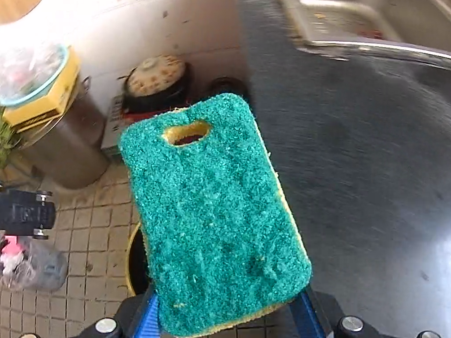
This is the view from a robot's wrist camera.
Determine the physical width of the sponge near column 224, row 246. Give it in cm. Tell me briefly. For the sponge near column 224, row 246, the width is 5.5 cm.
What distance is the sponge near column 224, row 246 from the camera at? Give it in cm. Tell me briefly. The sponge near column 224, row 246 appears at a camera distance of 9.8 cm.
